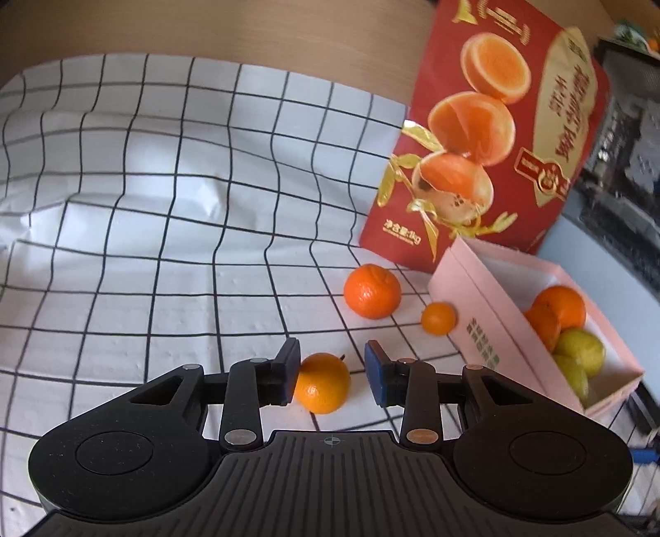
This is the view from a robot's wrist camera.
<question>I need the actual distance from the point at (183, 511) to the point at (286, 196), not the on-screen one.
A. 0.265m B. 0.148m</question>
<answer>A.</answer>
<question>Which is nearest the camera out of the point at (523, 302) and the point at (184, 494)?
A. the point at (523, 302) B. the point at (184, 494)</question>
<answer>B.</answer>
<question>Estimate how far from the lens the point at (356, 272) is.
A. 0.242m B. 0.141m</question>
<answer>A.</answer>
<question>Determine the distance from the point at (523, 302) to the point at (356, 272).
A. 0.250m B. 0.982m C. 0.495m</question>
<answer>A.</answer>
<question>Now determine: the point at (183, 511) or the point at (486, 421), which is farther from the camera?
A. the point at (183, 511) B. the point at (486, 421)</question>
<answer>B.</answer>
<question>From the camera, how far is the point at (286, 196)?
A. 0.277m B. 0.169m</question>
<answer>A.</answer>
